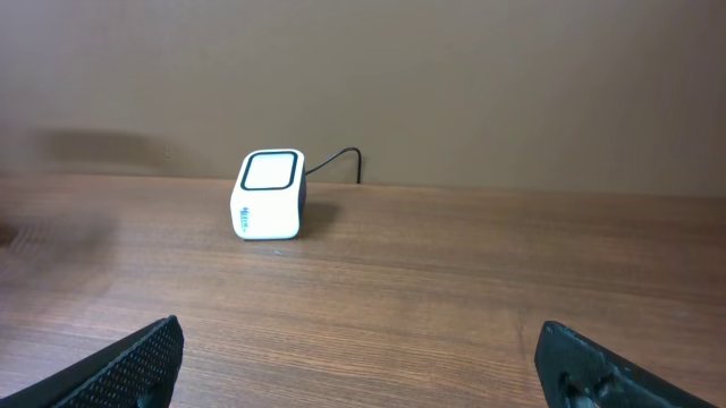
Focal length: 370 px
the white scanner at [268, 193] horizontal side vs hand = left
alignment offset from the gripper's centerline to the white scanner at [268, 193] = left by 4.8 inches / down by 4.6 inches
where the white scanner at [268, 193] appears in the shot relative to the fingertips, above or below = above
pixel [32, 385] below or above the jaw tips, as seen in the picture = below
